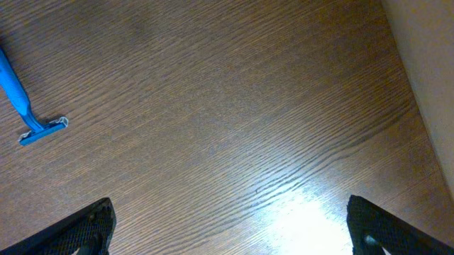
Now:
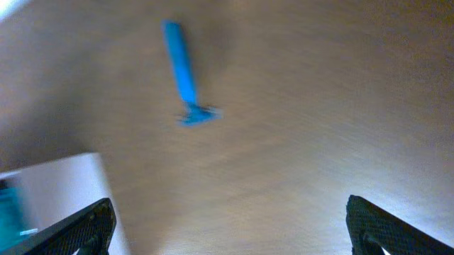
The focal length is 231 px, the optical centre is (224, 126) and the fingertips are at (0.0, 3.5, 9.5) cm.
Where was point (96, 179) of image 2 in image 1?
out of view
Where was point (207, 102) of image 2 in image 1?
[48, 111]
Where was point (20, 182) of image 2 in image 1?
out of view
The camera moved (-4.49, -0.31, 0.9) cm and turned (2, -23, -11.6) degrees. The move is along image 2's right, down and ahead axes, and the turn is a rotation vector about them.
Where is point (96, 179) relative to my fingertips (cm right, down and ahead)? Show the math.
Match in image 1: out of view, so can't triangulate
Depth ≈ 29.2 cm
Right of the camera = (x − centre x) × depth ÷ focal length = (96 − 224) × 29.2 ÷ 231 = -16.2 cm
Down from the camera = (y − centre y) × depth ÷ focal length = (179 − 126) × 29.2 ÷ 231 = 6.7 cm
From the fingertips = (right, down, depth) − fingertips = (-16.2, 6.7, 29.2) − (0.0, 3.5, 9.5) = (-16.2, 3.2, 19.7) cm
Would the fingertips close on that exact spot? no
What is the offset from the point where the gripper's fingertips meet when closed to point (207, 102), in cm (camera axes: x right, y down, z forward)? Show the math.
Match in image 1: (48, 111)
Lens distortion: small
Without the rotation = (48, 111) rotated by (-2, 23, 11.6) degrees = (169, 101)
Parallax in x = 169 − 207 = -38 px
Pixels from centre = 169 − 224 = -55 px
Depth = (focal length × move right − pixels from centre × move ahead) ÷ parallax = (231 × (-4.49) − (-55) × 0.9) ÷ (-38) = (-1037.19 − (-49.5)) ÷ (-38) = -987.69 ÷ (-38) = 26.0 cm
Right of the camera = (x − centre x) × depth ÷ focal length = (207 − 224) × 26.0 ÷ 231 = -1.9 cm
Down from the camera = (y − centre y) × depth ÷ focal length = (102 − 126) × 26.0 ÷ 231 = -2.7 cm
From the fingertips = (right, down, depth) − fingertips = (-1.9, -2.7, 26.0) − (0.0, 3.5, 9.5) = (-1.9, -6.2, 16.5) cm
Would the fingertips close on that exact spot? no
